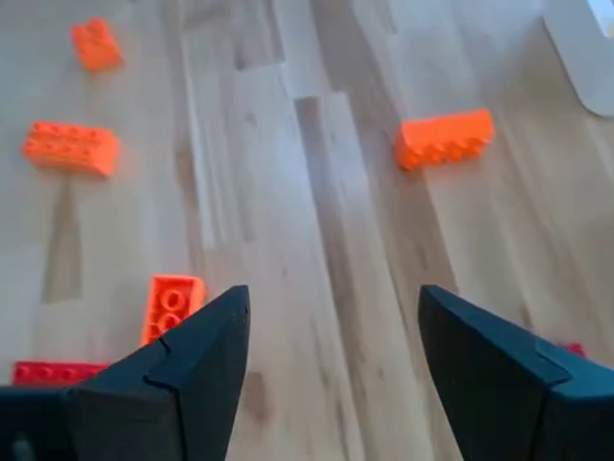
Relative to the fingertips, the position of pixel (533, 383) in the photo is lower.
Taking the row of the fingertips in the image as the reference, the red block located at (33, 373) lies below it.
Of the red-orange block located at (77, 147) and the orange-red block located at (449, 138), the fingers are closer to the orange-red block.
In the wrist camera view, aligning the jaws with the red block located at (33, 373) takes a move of 18.5 cm left and 12.6 cm down.
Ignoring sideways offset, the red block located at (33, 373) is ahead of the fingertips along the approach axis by 12.3 cm.
